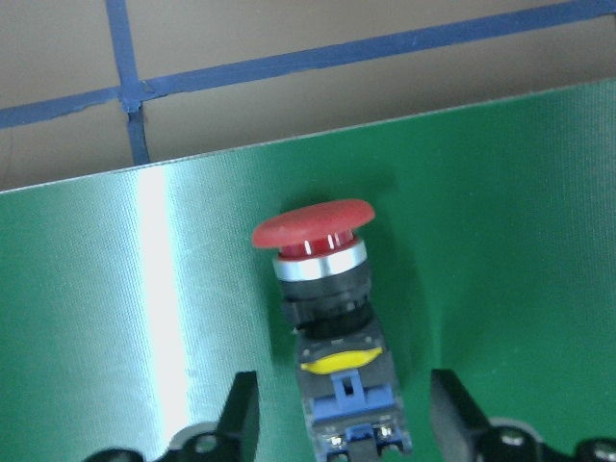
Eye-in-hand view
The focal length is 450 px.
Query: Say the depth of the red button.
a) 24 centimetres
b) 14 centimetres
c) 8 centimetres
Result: b)
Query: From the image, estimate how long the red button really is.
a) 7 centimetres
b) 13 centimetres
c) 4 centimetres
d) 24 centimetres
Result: c)
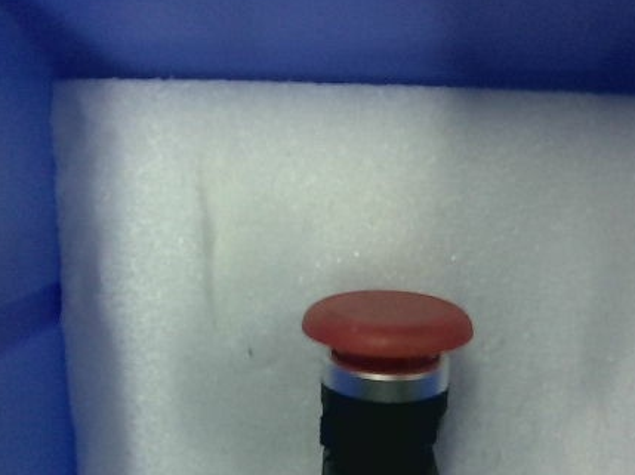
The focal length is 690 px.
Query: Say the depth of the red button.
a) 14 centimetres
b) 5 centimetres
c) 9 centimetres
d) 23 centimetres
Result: a)
